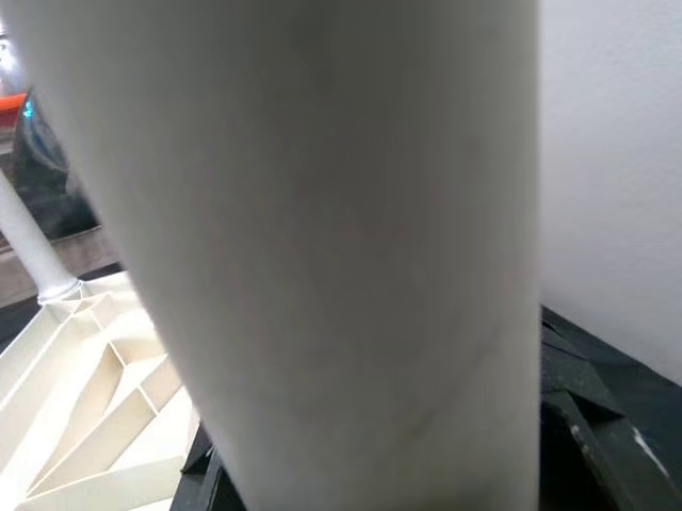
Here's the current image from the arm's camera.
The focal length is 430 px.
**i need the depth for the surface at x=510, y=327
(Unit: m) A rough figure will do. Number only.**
0.06

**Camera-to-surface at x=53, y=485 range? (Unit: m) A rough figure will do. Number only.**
0.24

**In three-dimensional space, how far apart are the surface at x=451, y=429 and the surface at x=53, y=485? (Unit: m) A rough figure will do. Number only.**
0.28

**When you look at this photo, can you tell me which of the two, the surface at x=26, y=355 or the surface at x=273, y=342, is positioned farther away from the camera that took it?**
surface at x=26, y=355

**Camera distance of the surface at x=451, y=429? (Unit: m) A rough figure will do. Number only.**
0.06

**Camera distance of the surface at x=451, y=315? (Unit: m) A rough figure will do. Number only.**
0.06

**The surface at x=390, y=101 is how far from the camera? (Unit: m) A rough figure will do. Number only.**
0.05

